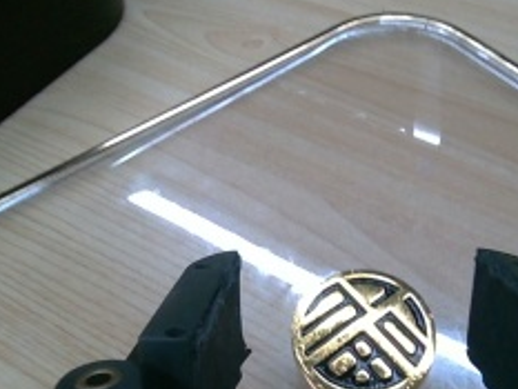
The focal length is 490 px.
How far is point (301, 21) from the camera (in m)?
0.224
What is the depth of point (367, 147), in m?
0.178
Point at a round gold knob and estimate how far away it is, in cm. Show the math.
Pixel: (363, 321)
Opposite edges: (294, 338), (434, 338)
Span in the image = 434 - 294 = 140 px
Physical span ≈ 3.1 cm
Distance = focal length · physical span / span in the image = 490 · 3.1 / 140 = 10.8 cm
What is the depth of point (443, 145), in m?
0.178
